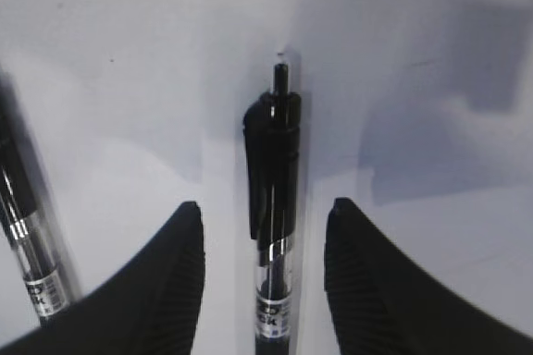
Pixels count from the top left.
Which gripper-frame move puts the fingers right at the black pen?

0.4 centimetres right, 0.8 centimetres down and 0.8 centimetres forward

